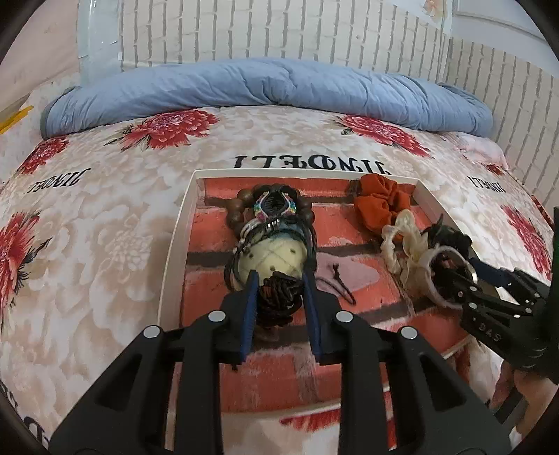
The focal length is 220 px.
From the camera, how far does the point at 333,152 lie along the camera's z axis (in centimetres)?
37.5

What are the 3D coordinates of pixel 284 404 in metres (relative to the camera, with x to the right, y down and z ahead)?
(0.004, 0.122, 0.107)

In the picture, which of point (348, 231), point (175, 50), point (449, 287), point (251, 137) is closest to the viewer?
point (449, 287)

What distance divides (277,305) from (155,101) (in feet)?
2.167

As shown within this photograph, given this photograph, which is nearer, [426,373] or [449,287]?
[426,373]

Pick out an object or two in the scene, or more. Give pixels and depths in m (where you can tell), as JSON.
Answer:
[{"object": "tray", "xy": [175, 245], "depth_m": 0.162}, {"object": "black cord knot", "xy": [280, 294]}]

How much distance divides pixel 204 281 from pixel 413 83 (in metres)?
0.972

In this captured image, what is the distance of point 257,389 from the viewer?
0.114 metres

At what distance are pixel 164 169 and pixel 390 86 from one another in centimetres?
77.6

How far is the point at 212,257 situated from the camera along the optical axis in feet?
0.623

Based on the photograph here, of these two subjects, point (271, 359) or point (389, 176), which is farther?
point (389, 176)

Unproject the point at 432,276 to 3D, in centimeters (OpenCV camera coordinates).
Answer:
(15.5, 5.5, 17.4)

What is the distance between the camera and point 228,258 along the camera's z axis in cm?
19.1

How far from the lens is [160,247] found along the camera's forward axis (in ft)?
0.630

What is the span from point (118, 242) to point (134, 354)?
186 mm

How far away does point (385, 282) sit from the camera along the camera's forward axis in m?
0.187

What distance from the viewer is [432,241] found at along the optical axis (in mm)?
184

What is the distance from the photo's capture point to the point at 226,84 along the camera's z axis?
513 millimetres
